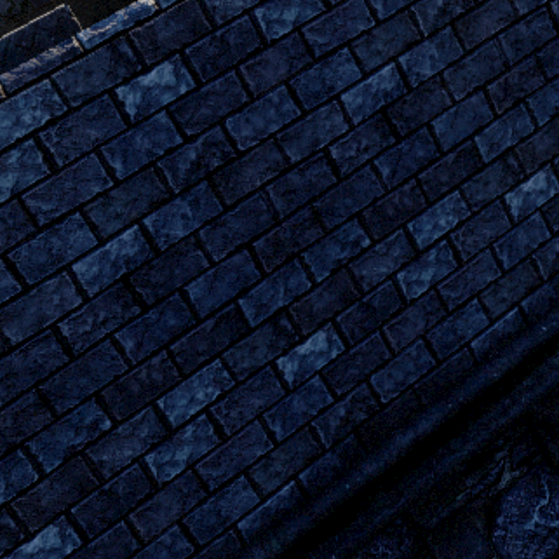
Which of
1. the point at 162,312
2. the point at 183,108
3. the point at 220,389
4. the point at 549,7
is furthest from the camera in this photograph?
the point at 549,7

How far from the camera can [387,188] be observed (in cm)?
289

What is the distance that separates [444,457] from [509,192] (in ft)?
4.85

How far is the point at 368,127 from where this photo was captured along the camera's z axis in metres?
2.77

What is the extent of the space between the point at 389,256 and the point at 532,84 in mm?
1226

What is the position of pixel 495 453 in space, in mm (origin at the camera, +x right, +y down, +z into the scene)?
(1343, 1058, 4182)

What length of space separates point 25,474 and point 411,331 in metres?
1.97

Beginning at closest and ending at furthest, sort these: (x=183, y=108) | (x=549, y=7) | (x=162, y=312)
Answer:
(x=183, y=108) → (x=162, y=312) → (x=549, y=7)

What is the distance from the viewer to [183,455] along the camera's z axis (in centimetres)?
278

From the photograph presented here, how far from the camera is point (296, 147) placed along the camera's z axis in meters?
2.65

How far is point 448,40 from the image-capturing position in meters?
2.84

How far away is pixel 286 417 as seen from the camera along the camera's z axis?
2.94 metres

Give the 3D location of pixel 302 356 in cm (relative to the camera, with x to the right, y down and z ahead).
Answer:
(9, 35, 290)

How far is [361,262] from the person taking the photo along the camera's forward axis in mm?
2919

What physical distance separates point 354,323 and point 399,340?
279mm

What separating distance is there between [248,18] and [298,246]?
3.65 ft

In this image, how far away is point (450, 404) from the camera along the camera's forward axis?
127 inches

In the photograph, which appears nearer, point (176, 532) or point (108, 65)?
point (108, 65)

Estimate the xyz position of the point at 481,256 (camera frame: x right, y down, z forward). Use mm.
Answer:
(1039, -155, 3188)

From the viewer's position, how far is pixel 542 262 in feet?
11.0

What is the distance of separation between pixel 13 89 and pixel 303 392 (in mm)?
1977

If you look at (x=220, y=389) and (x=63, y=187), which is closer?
(x=63, y=187)

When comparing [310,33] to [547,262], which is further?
[547,262]
